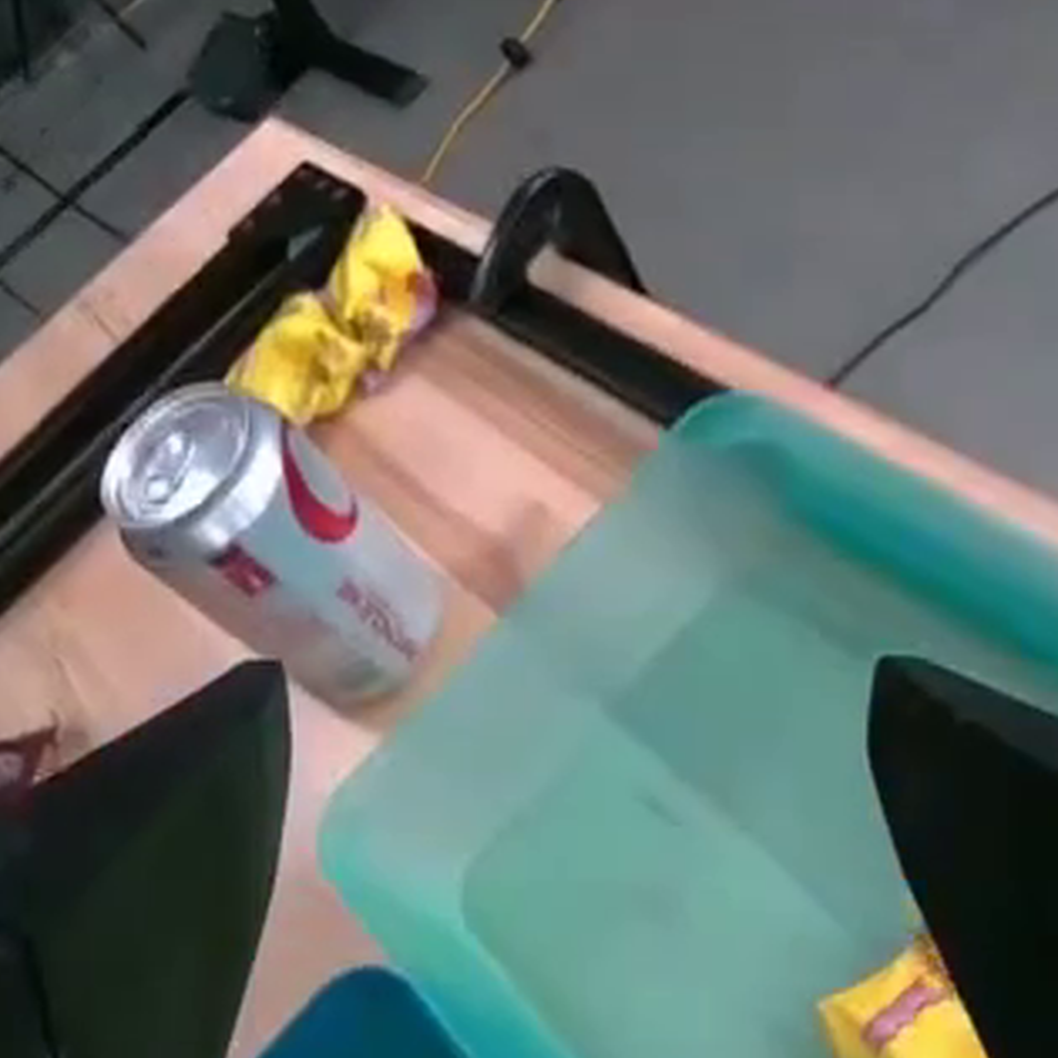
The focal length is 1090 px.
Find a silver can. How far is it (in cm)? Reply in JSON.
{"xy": [243, 518], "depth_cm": 32.2}
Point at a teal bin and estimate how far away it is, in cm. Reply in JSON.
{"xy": [609, 854], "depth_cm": 33.8}
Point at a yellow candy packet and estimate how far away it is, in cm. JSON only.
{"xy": [330, 337], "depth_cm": 50.7}
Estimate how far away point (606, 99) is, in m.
2.01
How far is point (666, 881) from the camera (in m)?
0.33
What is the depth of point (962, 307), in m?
1.44
